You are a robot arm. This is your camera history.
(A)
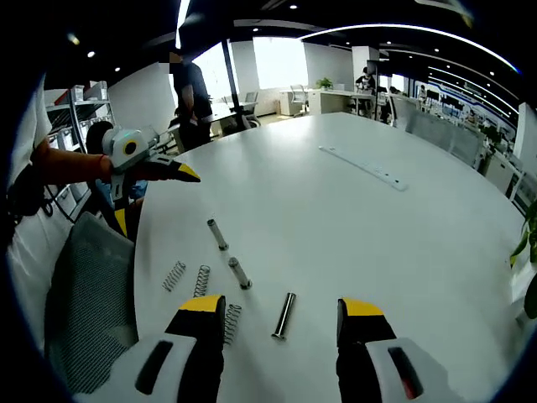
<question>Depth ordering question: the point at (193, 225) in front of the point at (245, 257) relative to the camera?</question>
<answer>No</answer>
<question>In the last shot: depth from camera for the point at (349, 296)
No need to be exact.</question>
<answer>Approximately 194 millimetres</answer>
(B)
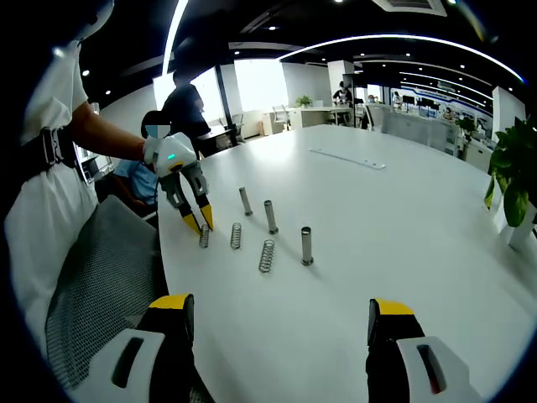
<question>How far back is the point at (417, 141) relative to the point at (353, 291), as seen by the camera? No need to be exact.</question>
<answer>Approximately 525 millimetres</answer>
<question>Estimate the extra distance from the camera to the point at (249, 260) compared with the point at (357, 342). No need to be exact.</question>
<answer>Approximately 120 millimetres</answer>
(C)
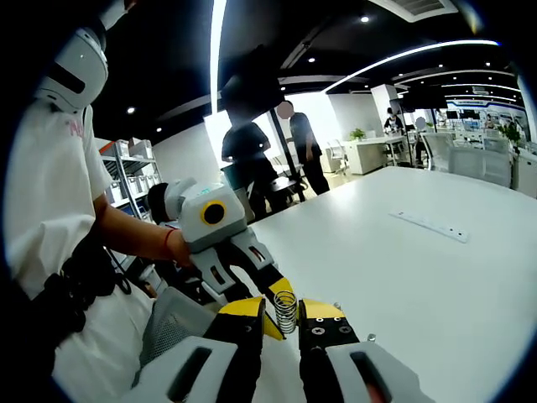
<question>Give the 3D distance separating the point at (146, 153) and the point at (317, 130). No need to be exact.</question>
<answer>Approximately 4136 millimetres</answer>
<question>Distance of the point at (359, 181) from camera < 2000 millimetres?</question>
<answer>Yes</answer>
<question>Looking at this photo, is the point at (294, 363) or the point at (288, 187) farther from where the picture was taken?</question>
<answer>The point at (288, 187)</answer>
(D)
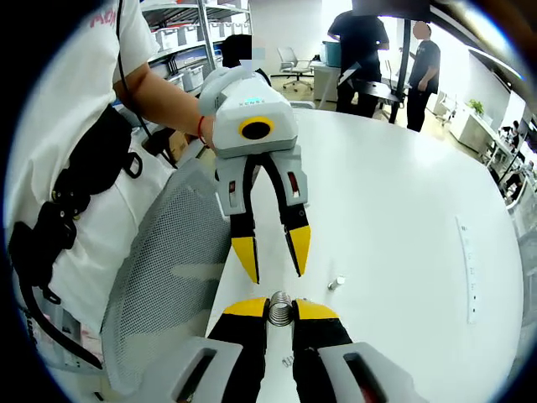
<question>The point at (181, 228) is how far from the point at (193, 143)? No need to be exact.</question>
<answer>Approximately 1701 millimetres</answer>
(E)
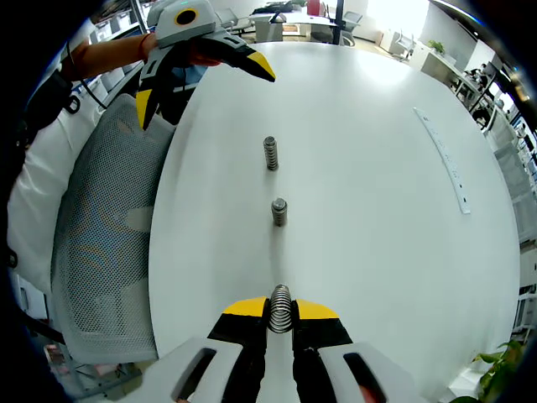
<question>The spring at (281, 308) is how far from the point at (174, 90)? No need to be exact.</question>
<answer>Approximately 1016 millimetres</answer>
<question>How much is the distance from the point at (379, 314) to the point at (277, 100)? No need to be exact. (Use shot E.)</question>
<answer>Approximately 397 millimetres</answer>
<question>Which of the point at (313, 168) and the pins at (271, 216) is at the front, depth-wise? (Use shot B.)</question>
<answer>The pins at (271, 216)</answer>
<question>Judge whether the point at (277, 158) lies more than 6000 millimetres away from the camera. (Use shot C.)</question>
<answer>No</answer>
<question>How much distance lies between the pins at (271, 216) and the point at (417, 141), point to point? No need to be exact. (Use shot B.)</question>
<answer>Approximately 1014 millimetres</answer>
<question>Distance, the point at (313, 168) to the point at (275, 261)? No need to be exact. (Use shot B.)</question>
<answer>Approximately 341 millimetres</answer>
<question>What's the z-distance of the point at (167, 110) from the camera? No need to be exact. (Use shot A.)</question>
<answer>Approximately 2876 millimetres</answer>
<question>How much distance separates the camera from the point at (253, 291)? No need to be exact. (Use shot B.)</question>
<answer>Approximately 211 millimetres</answer>
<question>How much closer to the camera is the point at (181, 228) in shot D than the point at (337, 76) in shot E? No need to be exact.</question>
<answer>62 millimetres</answer>
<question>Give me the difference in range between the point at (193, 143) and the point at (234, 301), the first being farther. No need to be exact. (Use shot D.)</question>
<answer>Approximately 1345 millimetres</answer>
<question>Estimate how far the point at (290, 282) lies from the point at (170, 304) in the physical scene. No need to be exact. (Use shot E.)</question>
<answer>Approximately 169 millimetres</answer>
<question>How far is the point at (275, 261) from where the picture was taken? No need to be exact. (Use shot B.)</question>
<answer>Approximately 247 millimetres</answer>
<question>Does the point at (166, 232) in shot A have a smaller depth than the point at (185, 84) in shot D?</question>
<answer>Yes</answer>
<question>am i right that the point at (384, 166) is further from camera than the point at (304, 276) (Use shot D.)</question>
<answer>Yes</answer>
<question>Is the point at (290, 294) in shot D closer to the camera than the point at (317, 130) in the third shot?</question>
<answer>Yes</answer>
